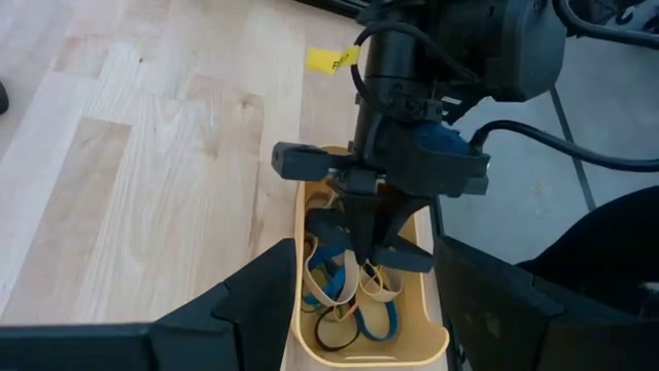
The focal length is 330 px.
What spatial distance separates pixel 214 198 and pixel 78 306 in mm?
150

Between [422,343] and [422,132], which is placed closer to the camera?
[422,132]

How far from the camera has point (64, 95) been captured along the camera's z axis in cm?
35.2

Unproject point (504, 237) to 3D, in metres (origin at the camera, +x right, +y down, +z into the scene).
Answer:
(0.813, 0.229, 1.570)

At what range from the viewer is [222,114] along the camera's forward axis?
40.6 centimetres

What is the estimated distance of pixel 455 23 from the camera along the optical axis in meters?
0.196

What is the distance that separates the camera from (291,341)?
0.328 metres

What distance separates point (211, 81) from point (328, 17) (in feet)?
0.795

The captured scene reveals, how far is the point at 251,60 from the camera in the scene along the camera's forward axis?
0.455 m

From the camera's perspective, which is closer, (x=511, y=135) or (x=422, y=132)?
(x=422, y=132)

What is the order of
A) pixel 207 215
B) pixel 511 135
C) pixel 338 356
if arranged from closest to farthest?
pixel 338 356 < pixel 207 215 < pixel 511 135

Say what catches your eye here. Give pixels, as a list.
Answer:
- yellow tag (332, 60)

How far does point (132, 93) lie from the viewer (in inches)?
14.88

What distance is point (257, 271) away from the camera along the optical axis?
8.0 centimetres

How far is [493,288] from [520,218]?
5.988ft

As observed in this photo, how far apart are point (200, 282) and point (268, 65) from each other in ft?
0.981

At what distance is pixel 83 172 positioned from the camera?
12.89 inches

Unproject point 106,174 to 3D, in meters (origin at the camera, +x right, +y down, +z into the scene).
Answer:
(-0.228, -0.015, 0.334)
